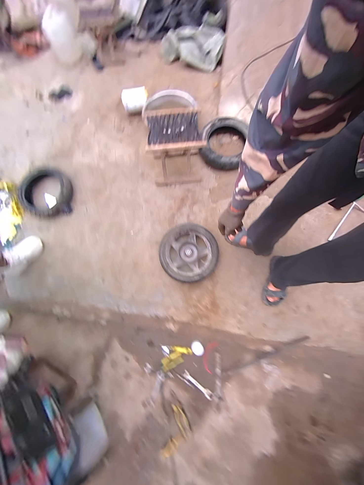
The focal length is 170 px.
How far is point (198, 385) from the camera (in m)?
0.889
